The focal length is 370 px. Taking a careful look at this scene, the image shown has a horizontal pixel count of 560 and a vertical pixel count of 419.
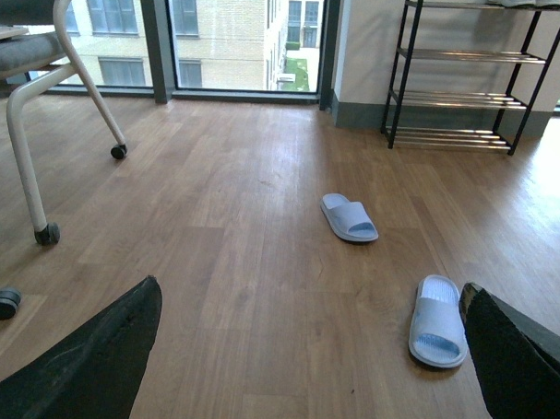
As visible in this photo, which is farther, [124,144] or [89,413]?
[124,144]

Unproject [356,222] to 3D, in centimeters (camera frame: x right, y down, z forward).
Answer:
(19.2, 3.3, 93.0)

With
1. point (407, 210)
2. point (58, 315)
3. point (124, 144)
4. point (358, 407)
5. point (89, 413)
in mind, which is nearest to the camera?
point (89, 413)

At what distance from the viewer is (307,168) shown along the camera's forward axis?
1298 mm

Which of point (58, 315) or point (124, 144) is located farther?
point (124, 144)

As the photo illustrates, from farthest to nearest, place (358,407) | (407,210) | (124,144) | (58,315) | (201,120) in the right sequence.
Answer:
(201,120), (124,144), (407,210), (58,315), (358,407)

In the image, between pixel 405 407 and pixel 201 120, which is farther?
pixel 201 120

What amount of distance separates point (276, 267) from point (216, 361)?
0.269 meters

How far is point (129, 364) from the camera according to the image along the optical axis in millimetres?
82

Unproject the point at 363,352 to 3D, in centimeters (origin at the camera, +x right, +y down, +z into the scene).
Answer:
(14.9, 25.4, 65.1)

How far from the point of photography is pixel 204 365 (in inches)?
24.35

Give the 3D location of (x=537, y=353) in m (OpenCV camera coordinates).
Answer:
(0.051, 0.028, 0.072)

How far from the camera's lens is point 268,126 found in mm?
1665

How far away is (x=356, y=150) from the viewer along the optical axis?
1439 mm

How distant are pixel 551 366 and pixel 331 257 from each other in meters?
0.816

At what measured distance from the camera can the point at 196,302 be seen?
73.9cm

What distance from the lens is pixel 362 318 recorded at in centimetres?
71.7

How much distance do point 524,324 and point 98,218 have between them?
106.3cm

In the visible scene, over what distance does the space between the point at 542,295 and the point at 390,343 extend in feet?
1.239

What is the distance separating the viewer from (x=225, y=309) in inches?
28.55

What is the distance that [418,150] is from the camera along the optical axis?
1.433 meters

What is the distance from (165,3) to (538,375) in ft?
6.898

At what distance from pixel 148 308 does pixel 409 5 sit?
146.7 centimetres
